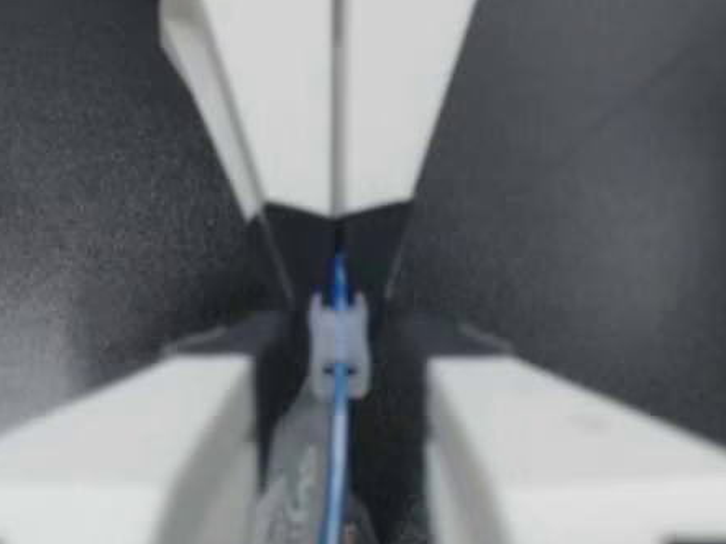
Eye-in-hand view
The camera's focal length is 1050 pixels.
Prompt: the camera and pixel column 378, row 462 less than 200 millimetres apart? Answer yes or no.
Response: No.

Prompt: How far from the camera would you say the pale slider located at column 339, row 334 is? No need to be exact.
Response: Roughly 144 millimetres.

Prompt: Please estimate how far pixel column 478, row 61 lies from the pale slider located at column 339, row 334. No need to be exact.
Response: roughly 239 millimetres

Prompt: Is pixel column 554, row 288 in excess of 800 millimetres from the lens? Answer yes or no.
Response: No.

Prompt: i need the depth for pixel column 184, row 221
No need to be exact.
Response: That's 323 millimetres.

Prompt: what is distance of pixel column 646, row 0 to the camera
No need to be exact.
Response: Roughly 388 millimetres from the viewpoint.

